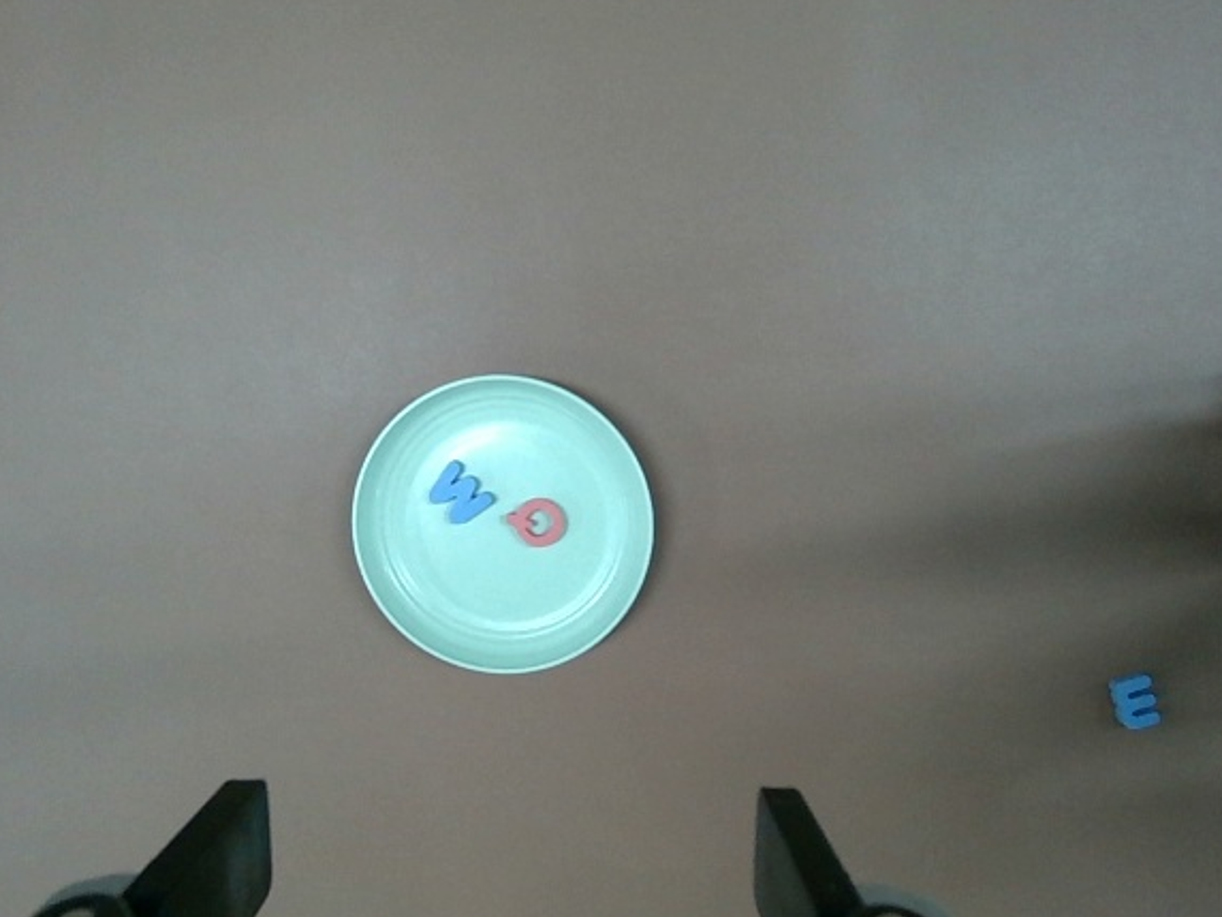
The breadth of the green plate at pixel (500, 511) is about 20.0 cm.
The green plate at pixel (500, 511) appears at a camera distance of 56.6 cm.
